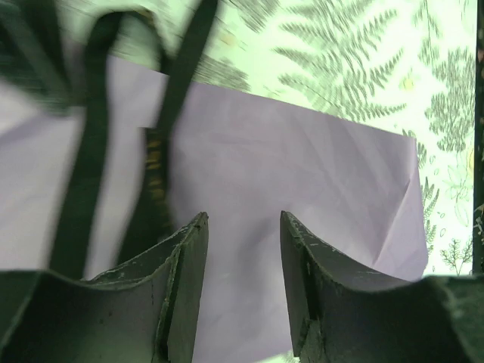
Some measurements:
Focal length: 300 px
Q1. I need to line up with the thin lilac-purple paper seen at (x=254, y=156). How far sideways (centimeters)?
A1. Right by 0.7 cm.

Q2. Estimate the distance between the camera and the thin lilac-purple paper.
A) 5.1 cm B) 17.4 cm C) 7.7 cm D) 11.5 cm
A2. B) 17.4 cm

